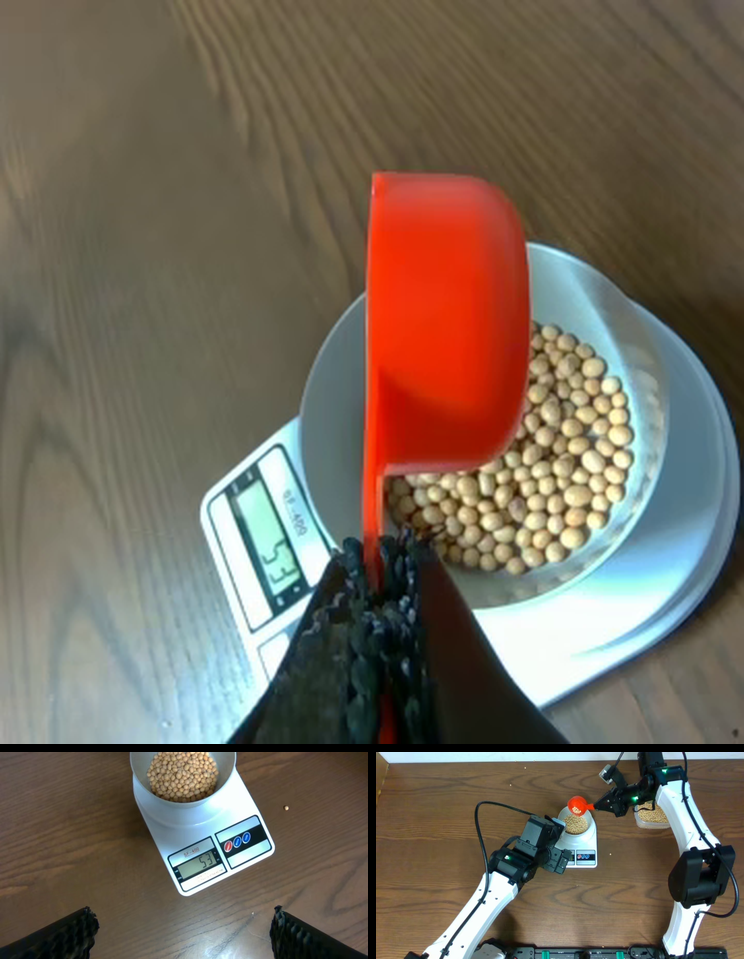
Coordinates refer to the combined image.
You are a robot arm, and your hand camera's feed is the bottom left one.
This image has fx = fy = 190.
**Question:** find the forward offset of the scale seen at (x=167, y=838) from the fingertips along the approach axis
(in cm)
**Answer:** 17 centimetres

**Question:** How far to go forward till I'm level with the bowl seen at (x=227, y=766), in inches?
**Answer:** 7 inches

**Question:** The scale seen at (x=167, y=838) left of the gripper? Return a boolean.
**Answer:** True

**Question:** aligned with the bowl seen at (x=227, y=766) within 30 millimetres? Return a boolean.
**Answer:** False

